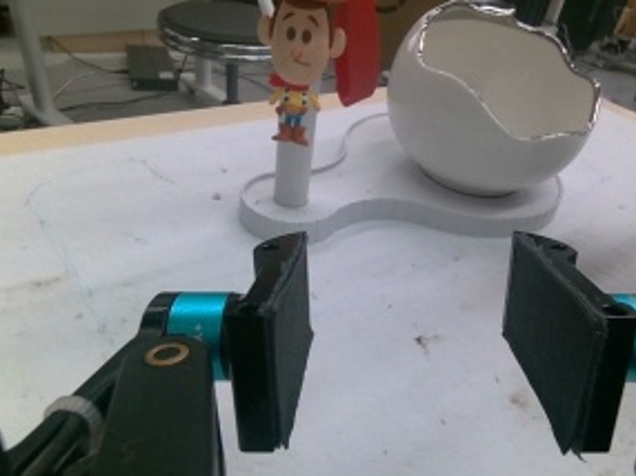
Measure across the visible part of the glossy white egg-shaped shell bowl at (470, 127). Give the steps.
Physical size ≈ 12.7 cm
Opposite edges: (398, 50), (575, 156)
Size in pixels = √((575 − 398)² + (156 − 50)²) = 206 px
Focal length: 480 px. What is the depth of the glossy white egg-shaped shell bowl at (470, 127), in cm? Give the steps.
Depth = focal length × physical size / size in pixels = 480 × 12.7 / 206 = 29.6 cm
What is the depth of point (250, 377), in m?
0.077
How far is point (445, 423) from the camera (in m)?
0.197
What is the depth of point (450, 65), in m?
0.344
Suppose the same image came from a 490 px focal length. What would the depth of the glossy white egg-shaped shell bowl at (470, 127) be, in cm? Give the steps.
Depth = focal length × physical size / size in pixels = 490 × 12.7 / 206 = 30.2 cm
